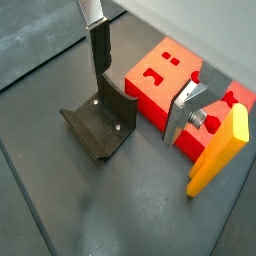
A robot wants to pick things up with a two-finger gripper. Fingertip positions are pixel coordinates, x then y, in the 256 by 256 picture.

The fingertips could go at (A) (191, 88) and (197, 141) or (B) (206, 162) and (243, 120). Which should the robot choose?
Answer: B

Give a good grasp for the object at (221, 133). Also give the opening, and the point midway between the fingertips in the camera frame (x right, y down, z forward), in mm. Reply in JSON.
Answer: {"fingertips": [[220, 117], [229, 166]], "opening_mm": 54, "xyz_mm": [124, 11, 192]}

